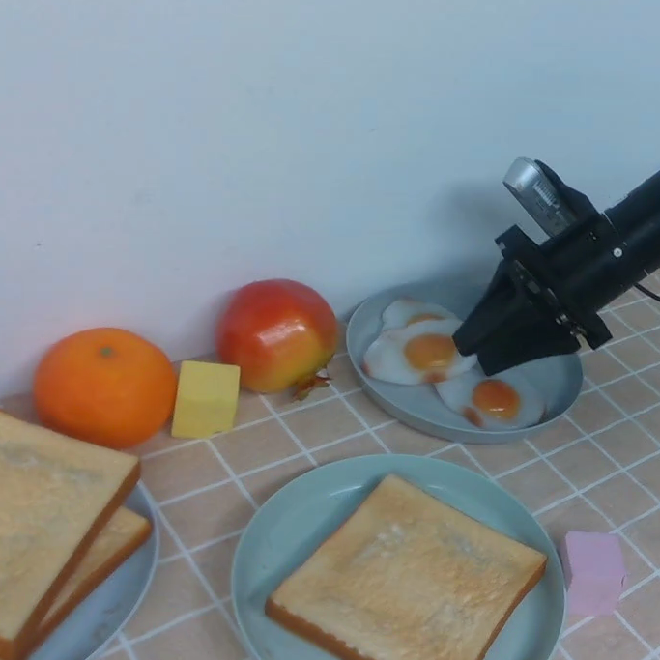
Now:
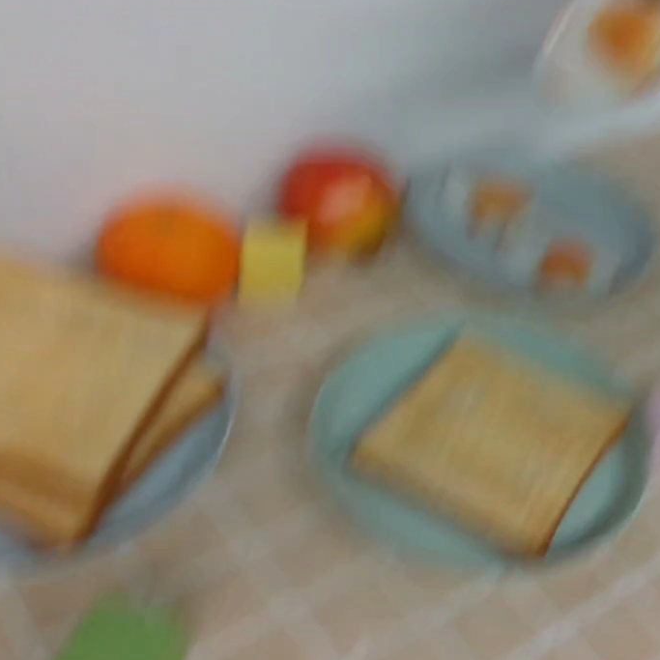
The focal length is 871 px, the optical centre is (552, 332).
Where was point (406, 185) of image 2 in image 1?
[343, 322]
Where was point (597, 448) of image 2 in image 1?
[515, 593]
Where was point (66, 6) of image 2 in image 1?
[25, 160]
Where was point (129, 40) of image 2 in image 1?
[83, 190]
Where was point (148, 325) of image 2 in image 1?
[77, 465]
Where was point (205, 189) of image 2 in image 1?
[144, 325]
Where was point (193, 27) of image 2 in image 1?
[147, 179]
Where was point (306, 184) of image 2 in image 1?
[245, 320]
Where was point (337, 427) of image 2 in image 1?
[259, 568]
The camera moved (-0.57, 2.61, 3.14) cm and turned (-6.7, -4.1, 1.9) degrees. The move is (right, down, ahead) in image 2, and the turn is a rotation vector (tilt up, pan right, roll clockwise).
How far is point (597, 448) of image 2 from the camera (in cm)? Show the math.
In image 1: (515, 593)
Lens distortion: small
Without the rotation = (515, 593) rotated by (6.7, 4.1, -1.9) degrees = (584, 485)
Parallax in y = 485 - 448 = 37 px
Pixels from centre = 485 - 332 = 153 px
Depth = (focal length · move down - pixels from centre · move ahead) / parallax = (871 · 2.61 - 153 · 3.14) / 37 = (2273.31 - 480.42) / 37 = 1792.89 / 37 = 48.5 cm
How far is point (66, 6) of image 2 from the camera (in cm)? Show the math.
In image 1: (25, 160)
Lens distortion: small
Without the rotation = (25, 160) rotated by (6.7, 4.1, -1.9) degrees = (86, 77)
Parallax in y = 77 - 6 = 71 px
Pixels from centre = 77 - 332 = -255 px
Depth = (focal length · move down - pixels from centre · move ahead) / parallax = (871 · 2.61 - (-255) · 3.14) / 71 = (2273.31 - (-800.7)) / 71 = 3074.01 / 71 = 43.3 cm
